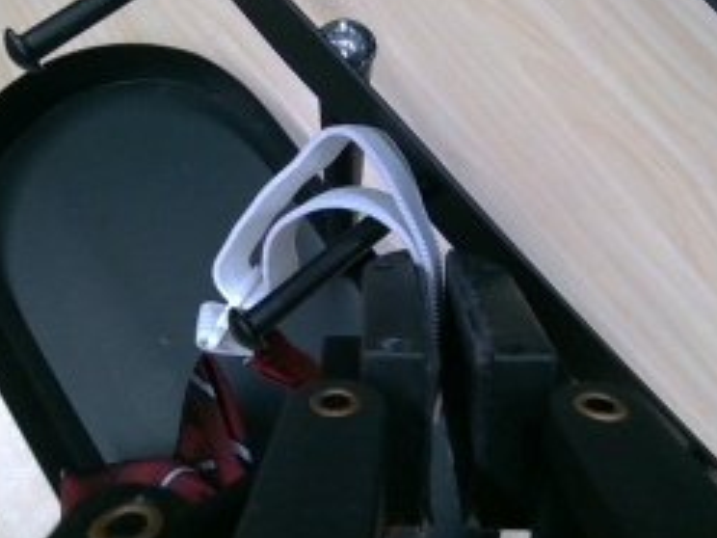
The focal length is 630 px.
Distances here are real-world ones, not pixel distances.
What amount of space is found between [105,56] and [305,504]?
29.1 cm

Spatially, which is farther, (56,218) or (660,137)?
(660,137)

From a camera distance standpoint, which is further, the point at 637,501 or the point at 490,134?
the point at 490,134

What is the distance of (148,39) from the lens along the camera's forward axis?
0.33m

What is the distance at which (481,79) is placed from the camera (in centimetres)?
32.9

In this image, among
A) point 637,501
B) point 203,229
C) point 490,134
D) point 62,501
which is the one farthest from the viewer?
point 490,134

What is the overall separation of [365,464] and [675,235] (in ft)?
0.97

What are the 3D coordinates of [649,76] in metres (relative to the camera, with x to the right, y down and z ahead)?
(0.156, -0.103, 0.333)

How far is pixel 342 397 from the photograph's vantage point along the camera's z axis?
72 mm

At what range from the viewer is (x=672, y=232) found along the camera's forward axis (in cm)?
30.9

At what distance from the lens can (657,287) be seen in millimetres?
301

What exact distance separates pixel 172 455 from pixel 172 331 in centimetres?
5.4

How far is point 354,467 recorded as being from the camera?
0.200 feet

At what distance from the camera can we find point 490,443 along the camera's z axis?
0.07 m

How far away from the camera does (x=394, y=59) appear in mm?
330

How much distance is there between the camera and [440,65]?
0.33 m

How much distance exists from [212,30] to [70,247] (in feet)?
0.44

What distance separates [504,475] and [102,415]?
0.24 metres

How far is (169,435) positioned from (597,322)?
0.20m

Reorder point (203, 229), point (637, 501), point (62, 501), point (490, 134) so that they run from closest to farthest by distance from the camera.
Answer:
point (637, 501) → point (62, 501) → point (203, 229) → point (490, 134)

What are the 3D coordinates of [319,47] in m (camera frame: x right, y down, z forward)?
(-0.007, -0.038, 0.108)

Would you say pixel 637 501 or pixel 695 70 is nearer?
pixel 637 501

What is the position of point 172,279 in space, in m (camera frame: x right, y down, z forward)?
(-0.086, 0.005, 0.291)
